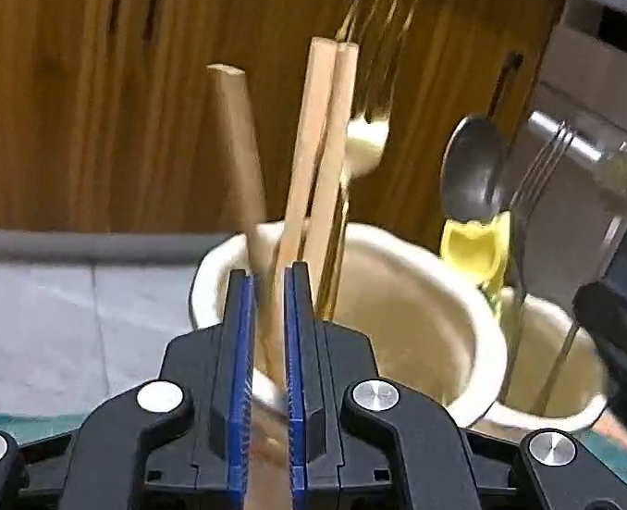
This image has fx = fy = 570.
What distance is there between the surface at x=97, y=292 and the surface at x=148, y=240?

15 centimeters

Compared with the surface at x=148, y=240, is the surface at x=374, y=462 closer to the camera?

yes

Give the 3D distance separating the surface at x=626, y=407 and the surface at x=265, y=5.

83 centimeters

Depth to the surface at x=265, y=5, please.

92 centimeters

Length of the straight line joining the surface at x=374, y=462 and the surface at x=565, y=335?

18 centimeters

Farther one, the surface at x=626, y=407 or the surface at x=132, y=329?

the surface at x=132, y=329

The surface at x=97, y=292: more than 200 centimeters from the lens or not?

no

